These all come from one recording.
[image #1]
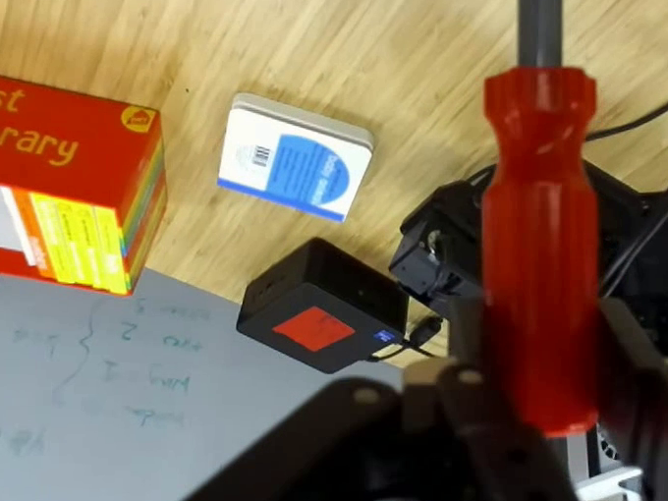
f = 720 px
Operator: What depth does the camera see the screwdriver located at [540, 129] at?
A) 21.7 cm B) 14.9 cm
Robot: B
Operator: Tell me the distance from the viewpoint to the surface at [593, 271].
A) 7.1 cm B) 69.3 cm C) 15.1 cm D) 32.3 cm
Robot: C
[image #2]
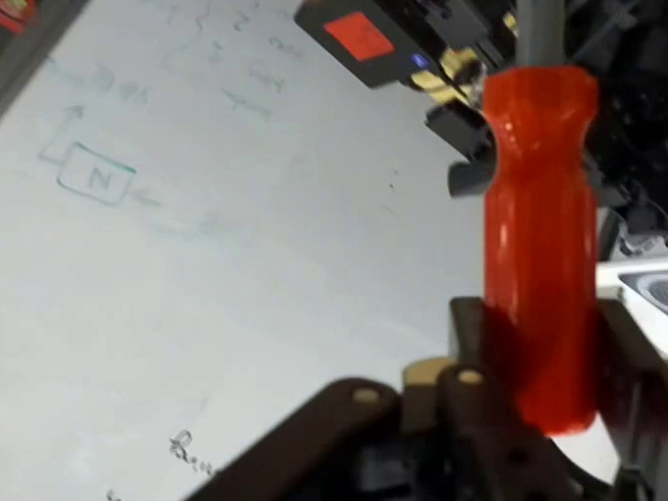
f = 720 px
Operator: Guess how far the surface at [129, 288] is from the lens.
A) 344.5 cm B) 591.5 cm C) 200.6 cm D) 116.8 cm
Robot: D
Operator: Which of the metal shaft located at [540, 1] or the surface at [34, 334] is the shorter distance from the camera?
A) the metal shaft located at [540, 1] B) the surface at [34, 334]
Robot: A
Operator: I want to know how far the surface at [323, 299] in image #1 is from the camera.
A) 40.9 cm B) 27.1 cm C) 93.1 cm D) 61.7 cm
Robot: D
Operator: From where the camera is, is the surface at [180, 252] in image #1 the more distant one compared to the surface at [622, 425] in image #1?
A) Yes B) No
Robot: A
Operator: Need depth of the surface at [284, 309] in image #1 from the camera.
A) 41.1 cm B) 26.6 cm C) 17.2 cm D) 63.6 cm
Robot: D
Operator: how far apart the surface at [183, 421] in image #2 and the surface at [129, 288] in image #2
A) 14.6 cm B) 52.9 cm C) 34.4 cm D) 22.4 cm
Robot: D
